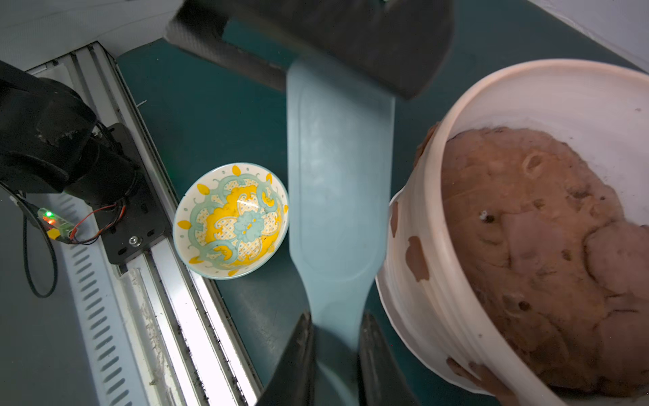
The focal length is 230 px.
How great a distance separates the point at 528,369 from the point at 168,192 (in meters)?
0.395

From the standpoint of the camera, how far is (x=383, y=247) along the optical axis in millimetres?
74

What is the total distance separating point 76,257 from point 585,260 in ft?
1.729

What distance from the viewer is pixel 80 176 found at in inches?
9.63

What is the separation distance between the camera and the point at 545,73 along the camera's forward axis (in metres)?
0.158

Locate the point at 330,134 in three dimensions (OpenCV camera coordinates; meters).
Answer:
(0.001, -0.018, 0.069)

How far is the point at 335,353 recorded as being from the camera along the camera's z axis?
77mm

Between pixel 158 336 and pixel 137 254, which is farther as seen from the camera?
pixel 137 254

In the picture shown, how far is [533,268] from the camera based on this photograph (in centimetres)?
16.7

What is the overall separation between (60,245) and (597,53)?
0.897m

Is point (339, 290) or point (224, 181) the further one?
point (224, 181)

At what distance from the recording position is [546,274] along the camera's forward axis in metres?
0.166

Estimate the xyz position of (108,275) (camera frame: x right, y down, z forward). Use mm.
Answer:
(-273, 88, 281)

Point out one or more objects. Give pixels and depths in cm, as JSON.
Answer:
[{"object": "dried mud", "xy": [416, 257], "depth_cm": 13.8}, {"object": "light blue brush", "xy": [338, 168], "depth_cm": 7.1}]

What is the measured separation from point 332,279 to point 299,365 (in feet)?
0.081

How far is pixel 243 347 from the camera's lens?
0.835ft

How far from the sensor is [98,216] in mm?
295
